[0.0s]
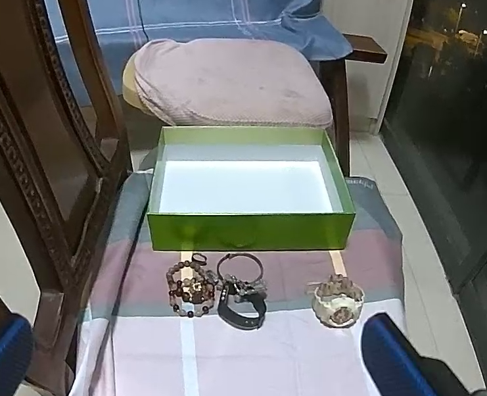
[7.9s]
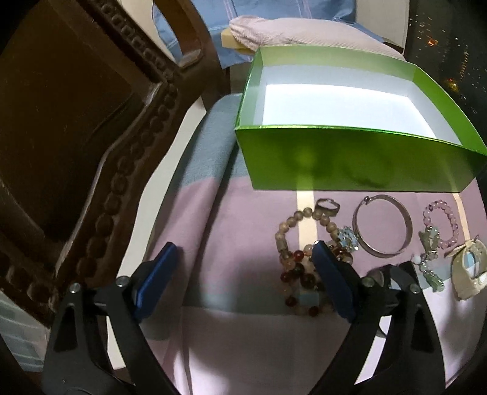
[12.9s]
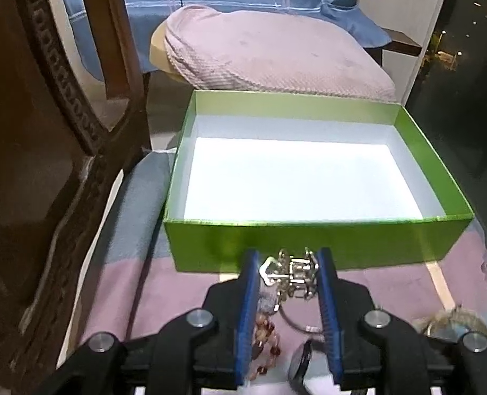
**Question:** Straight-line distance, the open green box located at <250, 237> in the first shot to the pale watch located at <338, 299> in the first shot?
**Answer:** 5.7 inches

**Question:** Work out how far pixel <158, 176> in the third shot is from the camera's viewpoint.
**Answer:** 13.1 inches

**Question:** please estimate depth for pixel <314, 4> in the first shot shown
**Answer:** 46.0 inches

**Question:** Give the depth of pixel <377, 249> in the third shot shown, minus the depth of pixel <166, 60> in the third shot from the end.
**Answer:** -21.3 inches

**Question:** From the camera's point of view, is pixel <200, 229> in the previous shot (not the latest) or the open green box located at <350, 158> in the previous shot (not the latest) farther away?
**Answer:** Pixel <200, 229> in the previous shot (not the latest)

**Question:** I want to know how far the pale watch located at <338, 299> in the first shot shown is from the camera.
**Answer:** 18.1 inches

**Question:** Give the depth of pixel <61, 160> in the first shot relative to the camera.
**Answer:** 15.5 inches

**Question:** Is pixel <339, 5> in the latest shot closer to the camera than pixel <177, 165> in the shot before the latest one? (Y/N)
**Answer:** N

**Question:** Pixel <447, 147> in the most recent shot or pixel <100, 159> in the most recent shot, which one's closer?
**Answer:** Pixel <100, 159> in the most recent shot

